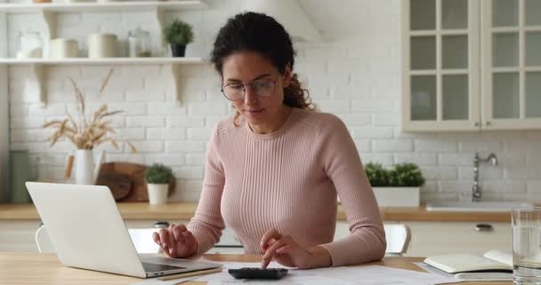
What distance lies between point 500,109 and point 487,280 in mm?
2469

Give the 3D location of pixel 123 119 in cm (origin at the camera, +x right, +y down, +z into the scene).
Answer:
(-89, -14, 463)

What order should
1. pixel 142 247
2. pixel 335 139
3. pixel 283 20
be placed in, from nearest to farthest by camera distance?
pixel 335 139 → pixel 142 247 → pixel 283 20

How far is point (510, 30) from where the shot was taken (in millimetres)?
4059

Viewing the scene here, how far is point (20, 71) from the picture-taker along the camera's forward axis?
4.71 m

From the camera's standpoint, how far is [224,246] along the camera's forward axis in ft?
13.1

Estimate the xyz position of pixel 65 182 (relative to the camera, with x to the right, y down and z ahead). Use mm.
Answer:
(-1251, 242, 4680)

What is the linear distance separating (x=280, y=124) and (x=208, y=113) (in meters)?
2.21

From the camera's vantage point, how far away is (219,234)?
248 cm

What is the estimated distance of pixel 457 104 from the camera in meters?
4.12

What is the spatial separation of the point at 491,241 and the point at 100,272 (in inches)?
95.7

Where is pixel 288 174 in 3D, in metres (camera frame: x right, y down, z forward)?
(0.06, 0.10, 2.32)

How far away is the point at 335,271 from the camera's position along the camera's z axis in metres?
1.92

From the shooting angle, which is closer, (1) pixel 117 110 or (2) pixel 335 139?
(2) pixel 335 139

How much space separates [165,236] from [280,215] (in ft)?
1.17

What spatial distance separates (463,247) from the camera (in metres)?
3.86

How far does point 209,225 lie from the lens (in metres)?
2.44

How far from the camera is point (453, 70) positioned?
162 inches

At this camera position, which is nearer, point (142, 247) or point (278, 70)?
point (278, 70)

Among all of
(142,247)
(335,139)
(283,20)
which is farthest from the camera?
(283,20)

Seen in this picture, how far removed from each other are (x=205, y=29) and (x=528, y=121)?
1.90 m

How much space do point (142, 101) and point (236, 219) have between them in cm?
239

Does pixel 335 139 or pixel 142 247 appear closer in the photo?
pixel 335 139
